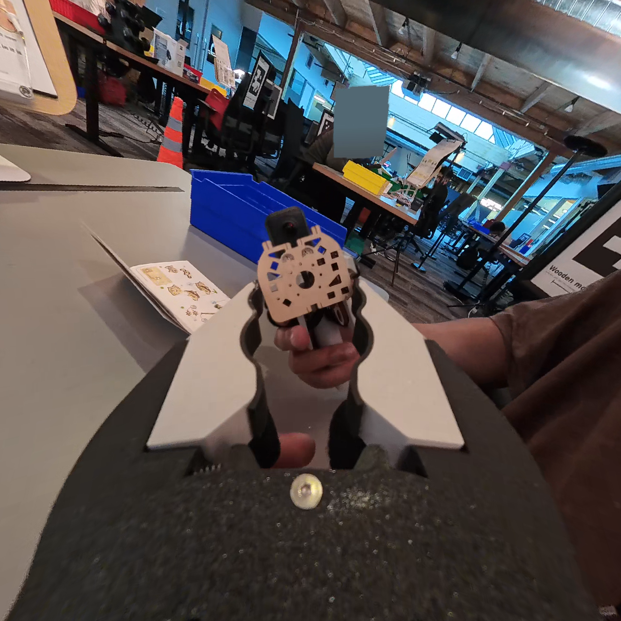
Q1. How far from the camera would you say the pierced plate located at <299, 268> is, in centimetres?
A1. 13.1

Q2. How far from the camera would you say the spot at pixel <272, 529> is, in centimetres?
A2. 4.5

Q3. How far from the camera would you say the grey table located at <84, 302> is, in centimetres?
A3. 28.6

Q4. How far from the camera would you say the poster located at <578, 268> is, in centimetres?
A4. 45.8

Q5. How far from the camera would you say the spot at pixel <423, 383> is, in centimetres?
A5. 7.7

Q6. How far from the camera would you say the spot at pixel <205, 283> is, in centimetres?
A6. 40.0

